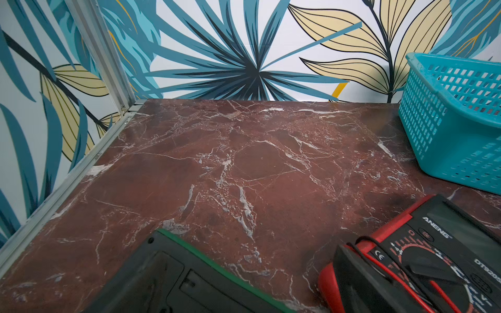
- Where would you grab the red ANENG meter, its right or left side, to pull it in toward the middle of the image?
= left
- Between saying the basket @ (449, 111) is on the photo's right and saying it is on the photo's left, which is the mistake, the second or the first?
= the second
